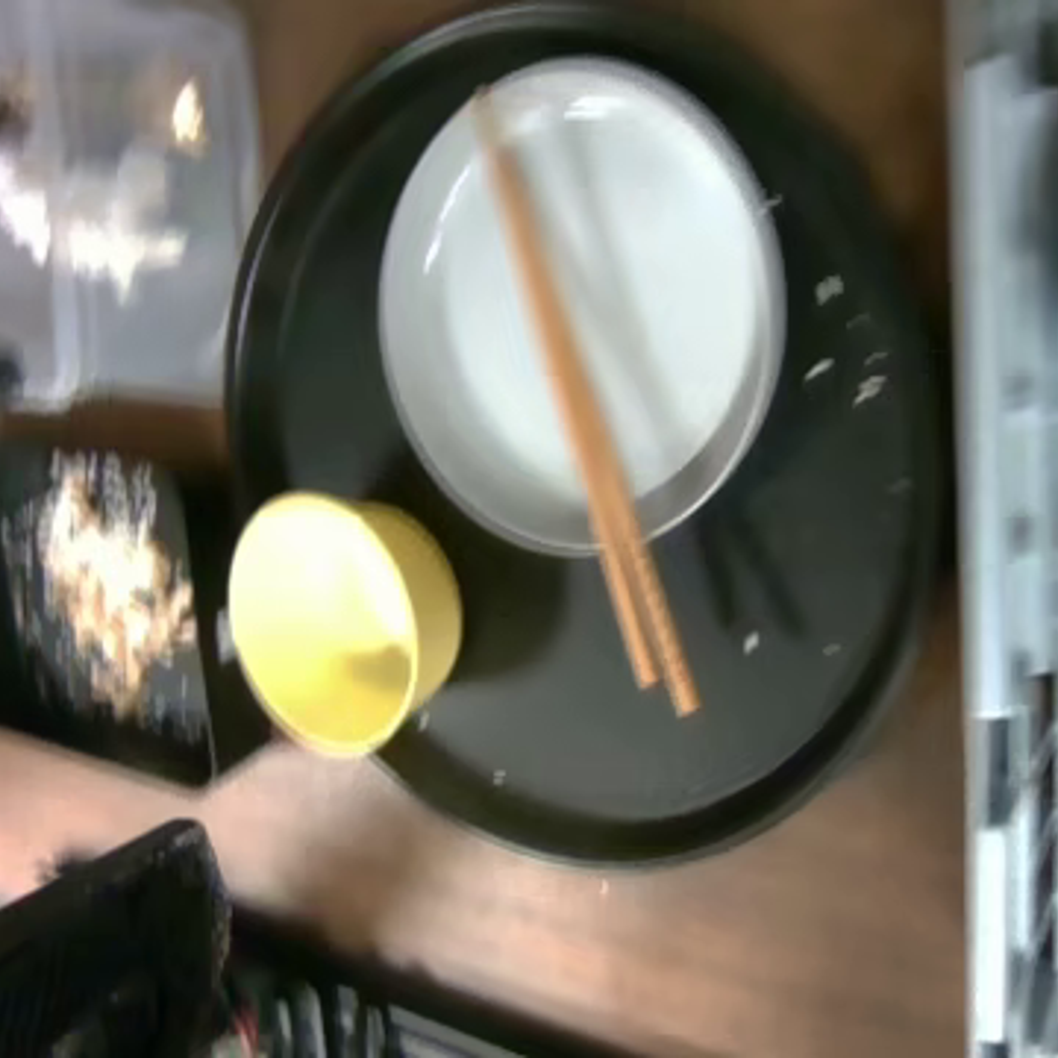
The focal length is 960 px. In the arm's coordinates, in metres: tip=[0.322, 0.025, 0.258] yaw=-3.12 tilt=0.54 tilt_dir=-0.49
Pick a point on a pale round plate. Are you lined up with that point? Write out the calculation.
Pale round plate: pixel (645, 195)
Spot straight below the gripper: (979, 566)
Offset right in the image ≈ -0.149 m
Offset up in the image ≈ 0.113 m
Image right, in the arm's axes = (cos(yaw), sin(yaw)) = (cos(-3.12), sin(-3.12)) = (-1.000, -0.022)
Image up, in the arm's axes = (-sin(yaw), cos(yaw)) = (0.022, -1.000)
Move = offset right · image right + offset up · image up = -0.149 · (-1.000, -0.022) + 0.113 · (0.022, -1.000) = (0.151, -0.110) m
Target = tip + move = (0.322, 0.025) + (0.151, -0.110) = (0.473, -0.085) m
Distance to move = √(0.151² + (-0.110)²) = 0.187 m
Lined up (within 0.02 m)? 0.187 ≥ 0.02, so no
